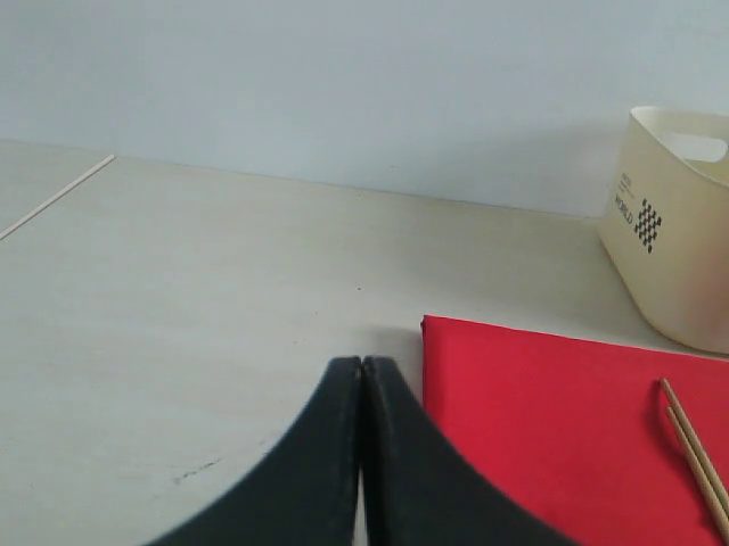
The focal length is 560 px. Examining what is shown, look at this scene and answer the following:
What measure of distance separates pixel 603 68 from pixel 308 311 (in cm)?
32.1

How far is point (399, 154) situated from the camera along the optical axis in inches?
21.28

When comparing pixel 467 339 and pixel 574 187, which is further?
pixel 574 187

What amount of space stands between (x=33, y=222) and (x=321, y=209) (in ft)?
0.781

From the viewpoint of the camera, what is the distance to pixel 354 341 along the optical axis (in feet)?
1.187

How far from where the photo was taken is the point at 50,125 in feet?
1.900

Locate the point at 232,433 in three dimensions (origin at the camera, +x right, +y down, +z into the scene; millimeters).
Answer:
(-67, 97, 292)

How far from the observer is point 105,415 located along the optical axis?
11.70 inches

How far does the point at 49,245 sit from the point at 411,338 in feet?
0.944

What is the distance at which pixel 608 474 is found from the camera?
0.911 feet

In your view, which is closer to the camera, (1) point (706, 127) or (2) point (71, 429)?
(2) point (71, 429)

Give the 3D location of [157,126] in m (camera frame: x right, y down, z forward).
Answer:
(-0.204, -0.121, 0.562)

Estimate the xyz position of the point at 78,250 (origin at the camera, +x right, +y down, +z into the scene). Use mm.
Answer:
(-216, 2, 430)

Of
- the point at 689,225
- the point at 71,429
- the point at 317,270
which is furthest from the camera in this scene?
the point at 317,270

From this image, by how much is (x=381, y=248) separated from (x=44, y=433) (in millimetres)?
269

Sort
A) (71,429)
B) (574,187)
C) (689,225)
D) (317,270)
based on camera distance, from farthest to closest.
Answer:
(574,187) > (317,270) > (689,225) > (71,429)

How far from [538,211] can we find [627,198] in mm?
119

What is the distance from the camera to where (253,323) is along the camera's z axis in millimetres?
370

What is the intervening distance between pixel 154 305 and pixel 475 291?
0.228m

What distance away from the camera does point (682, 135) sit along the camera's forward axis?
46.6 cm

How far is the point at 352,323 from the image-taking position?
1.239 feet

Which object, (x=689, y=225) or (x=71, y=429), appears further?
(x=689, y=225)

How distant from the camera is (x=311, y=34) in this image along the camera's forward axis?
0.494m
